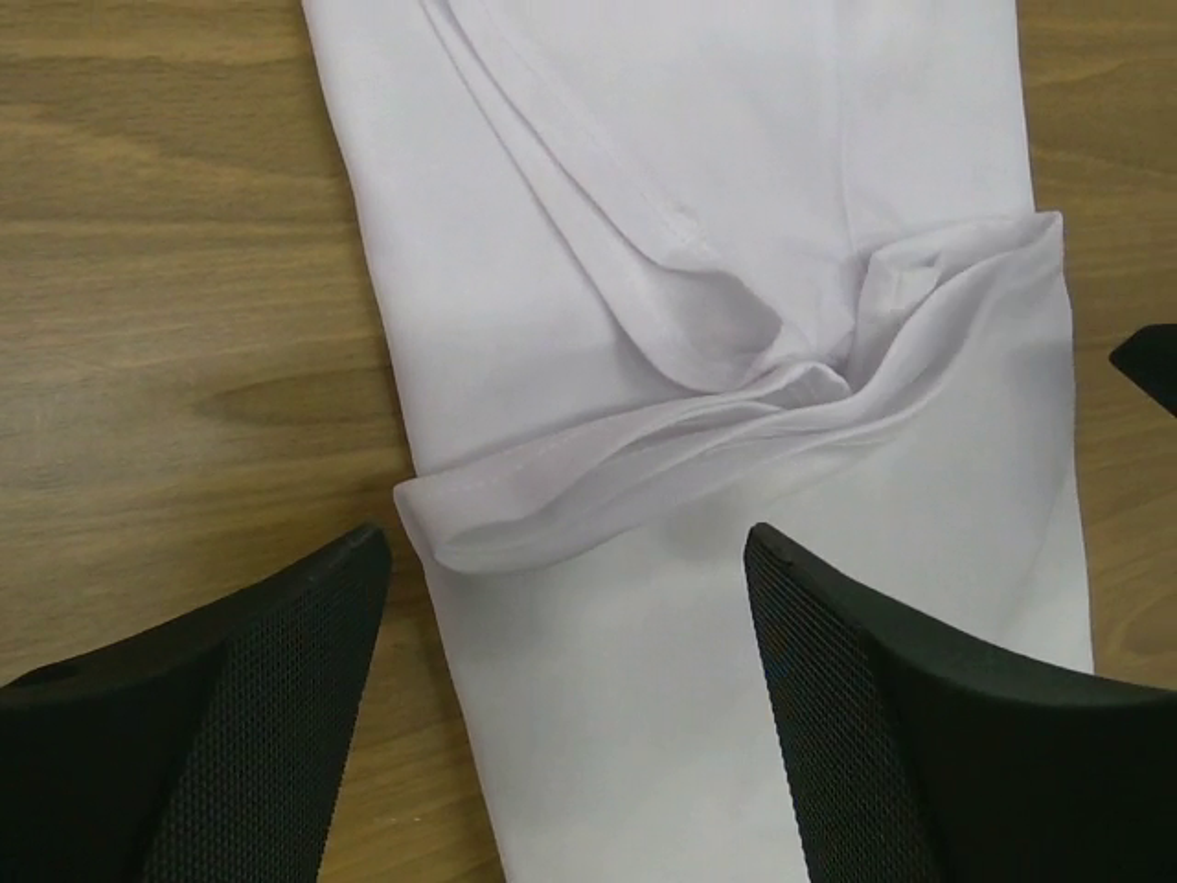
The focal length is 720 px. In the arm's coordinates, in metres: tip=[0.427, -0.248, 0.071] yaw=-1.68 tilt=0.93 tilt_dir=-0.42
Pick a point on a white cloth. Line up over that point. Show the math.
White cloth: at (718, 265)
Where the gripper would land: (517, 524)
Gap right in the image: about 0.065 m
Gap up in the image: about 0.073 m
Image right, in the arm's axes = (cos(yaw), sin(yaw)) = (cos(-1.68), sin(-1.68)) = (-0.109, -0.994)
Image up, in the arm's axes = (-sin(yaw), cos(yaw)) = (0.994, -0.109)
Move = gap right * image right + gap up * image up = 0.065 * (-0.109, -0.994) + 0.073 * (0.994, -0.109) = (0.065, -0.073) m
Target = tip + move = (0.427, -0.248) + (0.065, -0.073) = (0.492, -0.321) m
Distance to move = sqrt(0.065^2 + (-0.073)^2) = 0.098 m
Lined up before the move (within 0.02 m)? 0.098 >= 0.02, so no
